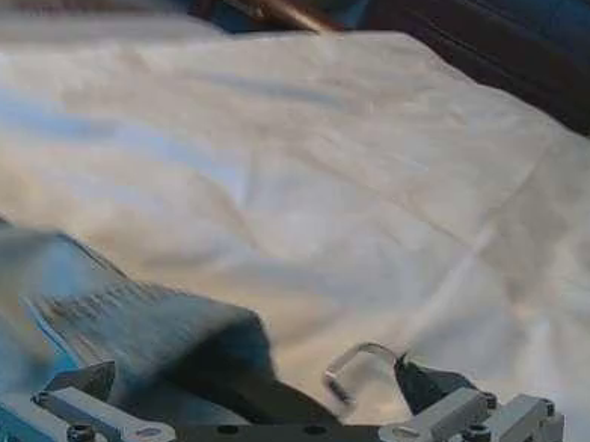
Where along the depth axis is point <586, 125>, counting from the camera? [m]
around 2.70 metres

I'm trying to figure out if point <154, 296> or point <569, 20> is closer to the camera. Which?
point <154, 296>

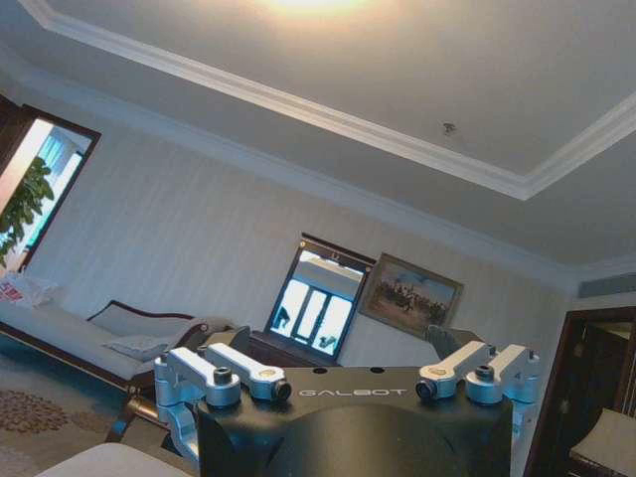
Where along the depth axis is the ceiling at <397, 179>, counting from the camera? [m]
around 3.34 metres

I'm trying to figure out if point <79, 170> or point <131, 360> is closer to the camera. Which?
point <131, 360>

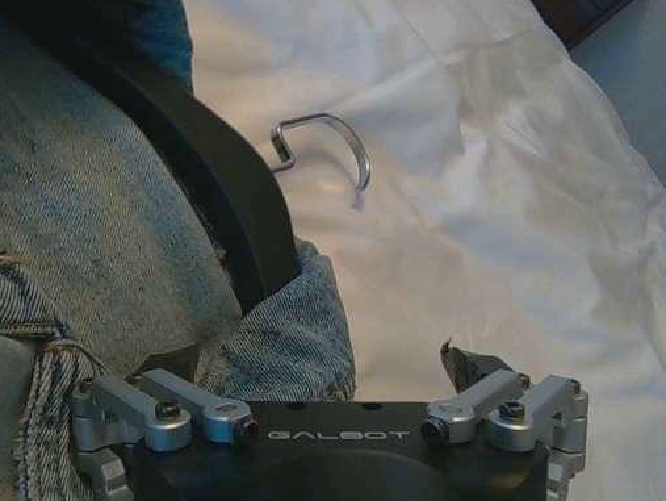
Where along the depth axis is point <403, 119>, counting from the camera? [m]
around 0.41 metres

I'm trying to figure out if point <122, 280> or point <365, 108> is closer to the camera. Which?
point <122, 280>

